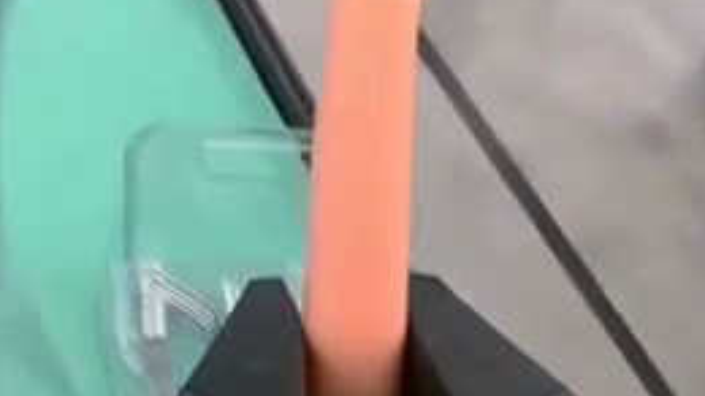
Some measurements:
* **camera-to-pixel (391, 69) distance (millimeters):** 93
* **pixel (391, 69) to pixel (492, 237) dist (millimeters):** 1881
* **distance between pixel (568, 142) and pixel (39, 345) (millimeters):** 1994
